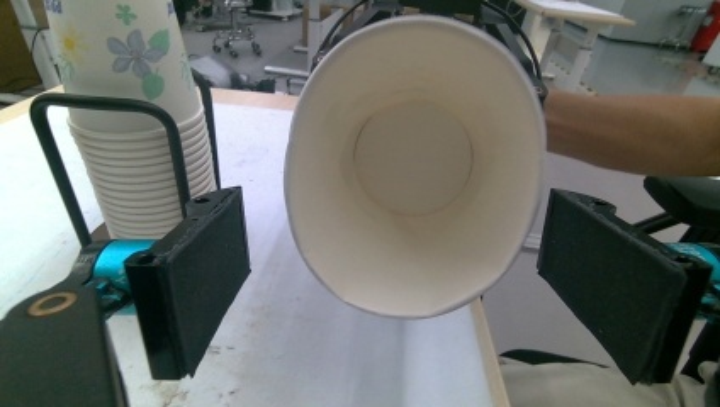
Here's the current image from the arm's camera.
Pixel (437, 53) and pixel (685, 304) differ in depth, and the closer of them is pixel (685, 304).
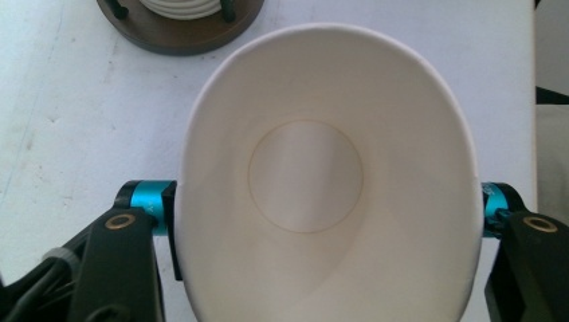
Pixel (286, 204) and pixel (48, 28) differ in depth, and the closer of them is pixel (286, 204).
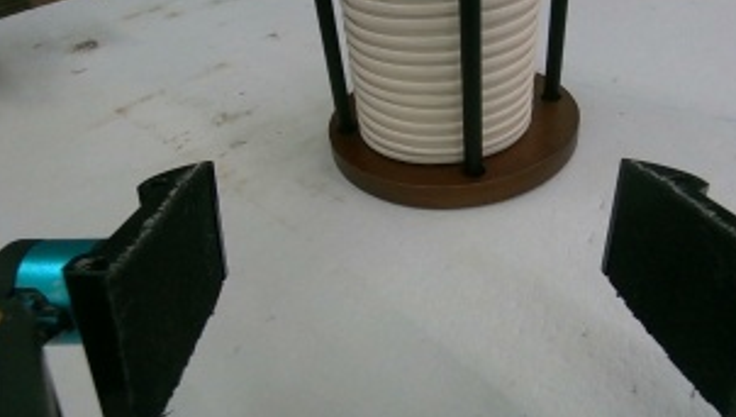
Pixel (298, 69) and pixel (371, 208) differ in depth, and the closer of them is pixel (371, 208).
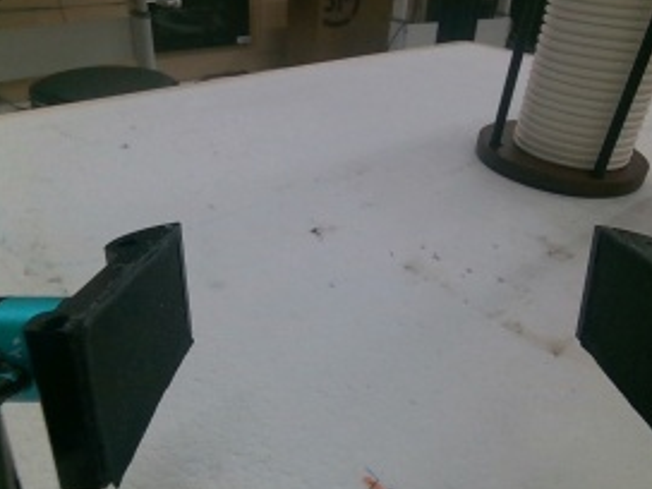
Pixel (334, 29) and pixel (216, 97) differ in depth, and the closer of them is pixel (216, 97).
